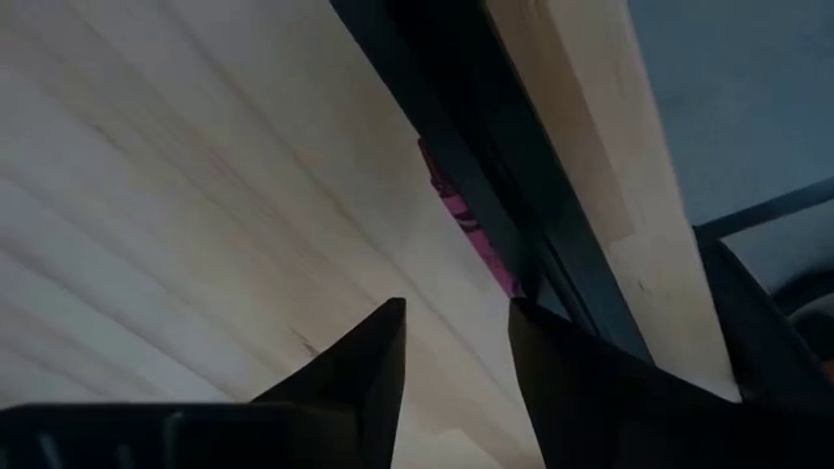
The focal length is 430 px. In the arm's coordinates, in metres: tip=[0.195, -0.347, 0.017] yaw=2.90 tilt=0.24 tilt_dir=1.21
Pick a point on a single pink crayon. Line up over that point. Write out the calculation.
Single pink crayon: at (472, 233)
Where the gripper would land: (460, 264)
Gap right in the image: about 0.003 m
Gap up in the image: about 0.013 m
Image right, in the arm's axes = (cos(yaw), sin(yaw)) = (cos(2.90), sin(2.90)) = (-0.971, 0.239)
Image up, in the arm's axes = (-sin(yaw), cos(yaw)) = (-0.239, -0.971)
Move = gap right * image right + gap up * image up = 0.003 * (-0.971, 0.239) + 0.013 * (-0.239, -0.971) = (-0.006, -0.012) m
New position = tip + move = (0.195, -0.347) + (-0.006, -0.012) = (0.189, -0.359) m
Length of the move = sqrt((-0.006)^2 + (-0.012)^2) = 0.013 m
Already lined up (within 0.02 m)? 0.013 < 0.02, so yes
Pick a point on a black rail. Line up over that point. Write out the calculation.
Black rail: at (523, 196)
Where the gripper would land: (460, 264)
Gap right in the image: about 0.012 m
Gap up in the image: about 0.030 m
Image right, in the arm's axes = (cos(yaw), sin(yaw)) = (cos(2.90), sin(2.90)) = (-0.971, 0.239)
Image up, in the arm's axes = (-sin(yaw), cos(yaw)) = (-0.239, -0.971)
Move = gap right * image right + gap up * image up = 0.012 * (-0.971, 0.239) + 0.030 * (-0.239, -0.971) = (-0.019, -0.026) m
New position = tip + move = (0.195, -0.347) + (-0.019, -0.026) = (0.176, -0.373) m
Length of the move = sqrt((-0.019)^2 + (-0.026)^2) = 0.032 m
Already lined up (within 0.02 m)? 0.032 >= 0.02, so no
